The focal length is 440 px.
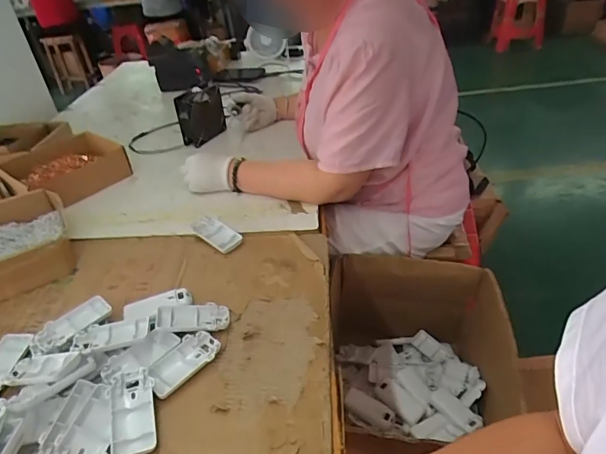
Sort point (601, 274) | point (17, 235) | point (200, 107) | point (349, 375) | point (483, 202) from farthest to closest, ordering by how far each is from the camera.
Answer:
1. point (601, 274)
2. point (483, 202)
3. point (200, 107)
4. point (349, 375)
5. point (17, 235)

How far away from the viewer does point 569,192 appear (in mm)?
1751

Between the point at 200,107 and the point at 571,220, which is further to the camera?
the point at 571,220

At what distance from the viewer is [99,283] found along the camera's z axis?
2.186 ft

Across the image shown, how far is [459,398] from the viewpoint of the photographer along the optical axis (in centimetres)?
80.4

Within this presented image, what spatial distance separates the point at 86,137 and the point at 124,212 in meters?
0.274

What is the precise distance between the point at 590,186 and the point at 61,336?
1.878 meters

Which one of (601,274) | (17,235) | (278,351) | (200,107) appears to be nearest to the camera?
(278,351)

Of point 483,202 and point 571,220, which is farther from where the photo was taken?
point 571,220

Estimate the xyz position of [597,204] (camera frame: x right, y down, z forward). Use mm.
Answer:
(1124, -86, 1738)

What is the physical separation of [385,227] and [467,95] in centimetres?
160.7

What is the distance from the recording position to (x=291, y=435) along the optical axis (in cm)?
46.4

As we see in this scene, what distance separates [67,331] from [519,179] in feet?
5.458

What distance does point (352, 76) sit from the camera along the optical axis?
2.193 feet

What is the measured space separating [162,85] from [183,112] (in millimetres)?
430

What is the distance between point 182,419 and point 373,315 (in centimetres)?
58.9

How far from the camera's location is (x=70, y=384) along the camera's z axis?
494 mm

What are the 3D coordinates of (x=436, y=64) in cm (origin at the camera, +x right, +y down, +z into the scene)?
(21.6, -26.4, 72.8)

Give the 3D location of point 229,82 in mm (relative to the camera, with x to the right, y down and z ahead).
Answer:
(-207, -406, 1241)

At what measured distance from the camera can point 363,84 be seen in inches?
26.41

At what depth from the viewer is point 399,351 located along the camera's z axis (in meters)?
0.951

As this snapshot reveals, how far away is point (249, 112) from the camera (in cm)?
99.4

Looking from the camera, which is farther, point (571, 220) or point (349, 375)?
point (571, 220)
